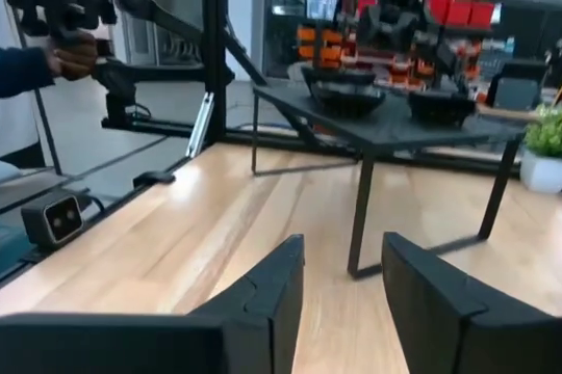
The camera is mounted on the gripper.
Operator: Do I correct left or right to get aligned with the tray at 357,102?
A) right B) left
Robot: A
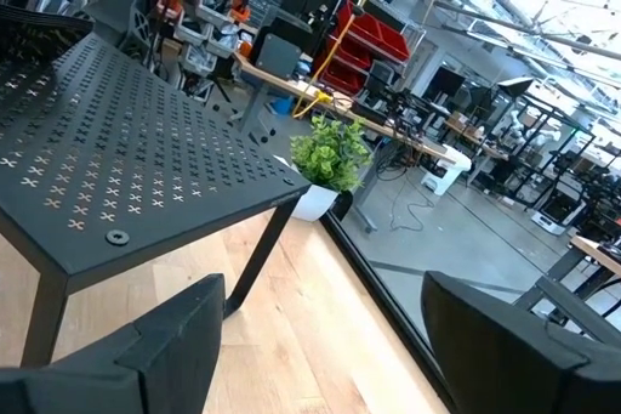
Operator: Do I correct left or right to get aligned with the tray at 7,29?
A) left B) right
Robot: A
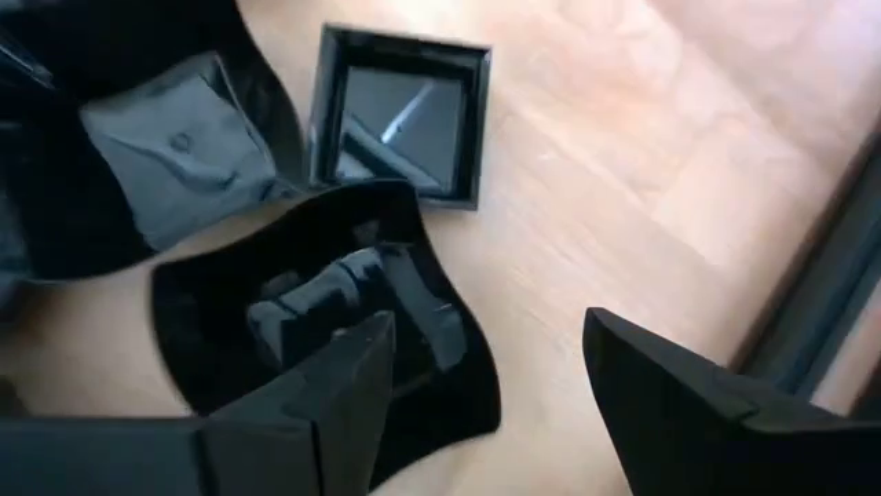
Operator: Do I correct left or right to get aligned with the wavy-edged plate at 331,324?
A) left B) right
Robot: A
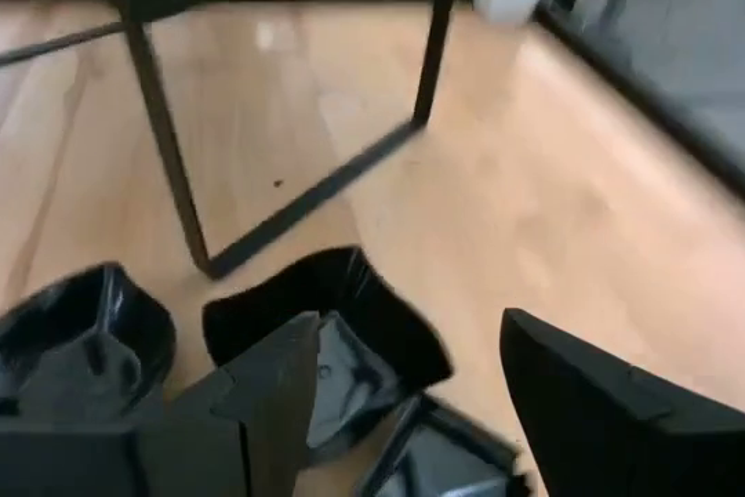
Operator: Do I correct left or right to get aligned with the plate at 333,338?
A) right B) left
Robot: B
